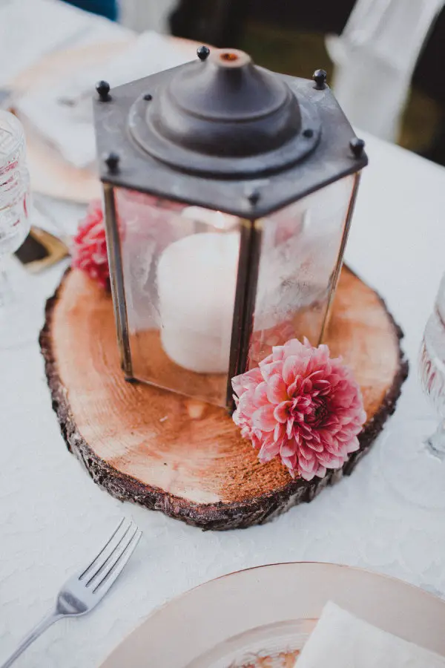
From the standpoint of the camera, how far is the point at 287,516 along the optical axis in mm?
560

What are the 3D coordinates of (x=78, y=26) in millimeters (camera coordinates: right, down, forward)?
(-261, -556, 1052)

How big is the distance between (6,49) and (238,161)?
2.55ft

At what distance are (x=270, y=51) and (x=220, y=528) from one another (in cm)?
202

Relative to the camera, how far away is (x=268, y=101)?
1.48 ft

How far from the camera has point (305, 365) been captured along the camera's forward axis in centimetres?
49

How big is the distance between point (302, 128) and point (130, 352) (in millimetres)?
271

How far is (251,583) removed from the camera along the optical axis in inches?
17.8

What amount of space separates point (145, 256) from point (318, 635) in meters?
0.32

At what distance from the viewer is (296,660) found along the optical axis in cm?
43

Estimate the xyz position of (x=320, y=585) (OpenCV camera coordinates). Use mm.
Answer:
(77, 196, 455)

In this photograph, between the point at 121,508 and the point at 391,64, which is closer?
the point at 121,508

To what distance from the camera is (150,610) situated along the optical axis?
49cm

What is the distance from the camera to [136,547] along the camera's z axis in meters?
0.53

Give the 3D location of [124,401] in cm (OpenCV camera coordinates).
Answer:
(-10, 7, 60)

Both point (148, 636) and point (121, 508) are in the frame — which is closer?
point (148, 636)

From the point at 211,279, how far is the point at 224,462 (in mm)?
180

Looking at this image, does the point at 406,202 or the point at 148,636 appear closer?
the point at 148,636

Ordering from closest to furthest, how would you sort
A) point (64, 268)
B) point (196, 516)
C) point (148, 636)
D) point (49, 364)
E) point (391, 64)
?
point (148, 636) → point (196, 516) → point (49, 364) → point (64, 268) → point (391, 64)

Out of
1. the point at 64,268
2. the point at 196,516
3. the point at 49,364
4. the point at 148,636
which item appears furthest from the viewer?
the point at 64,268

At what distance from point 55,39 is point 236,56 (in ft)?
2.34

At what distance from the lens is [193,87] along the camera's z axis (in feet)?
1.49

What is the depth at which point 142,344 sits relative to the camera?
1.92 ft
